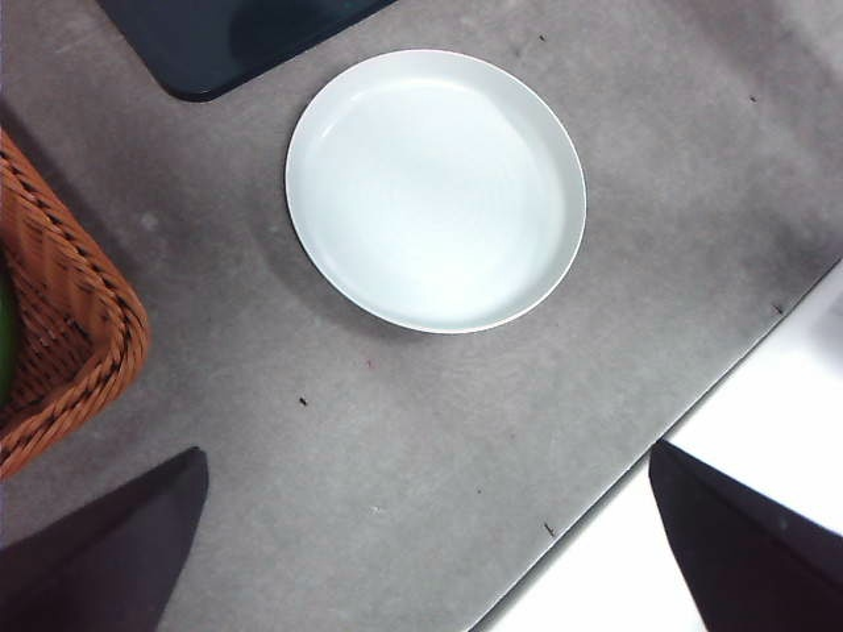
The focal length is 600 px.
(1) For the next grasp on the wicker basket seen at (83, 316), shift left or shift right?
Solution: left
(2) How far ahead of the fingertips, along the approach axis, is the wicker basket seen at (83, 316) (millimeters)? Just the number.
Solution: 178
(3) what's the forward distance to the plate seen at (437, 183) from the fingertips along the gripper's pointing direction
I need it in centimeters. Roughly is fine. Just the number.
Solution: 28
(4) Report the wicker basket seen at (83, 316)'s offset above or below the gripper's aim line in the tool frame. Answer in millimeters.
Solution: 35 down
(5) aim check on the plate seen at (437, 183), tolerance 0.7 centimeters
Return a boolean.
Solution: False
